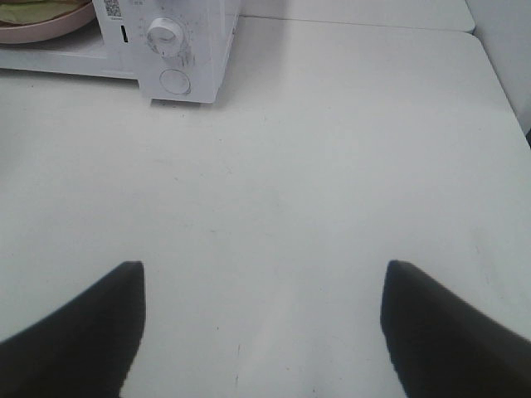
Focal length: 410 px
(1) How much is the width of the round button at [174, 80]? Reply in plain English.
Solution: Maybe 1.4 in.
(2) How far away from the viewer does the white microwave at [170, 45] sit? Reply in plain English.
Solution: That's 17.4 in.
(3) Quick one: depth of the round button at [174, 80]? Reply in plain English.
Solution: Maybe 19.6 in.
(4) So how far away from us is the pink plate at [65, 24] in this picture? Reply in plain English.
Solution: About 20.5 in from the camera.
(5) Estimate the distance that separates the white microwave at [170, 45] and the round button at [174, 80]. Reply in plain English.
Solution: 2.4 in or so.
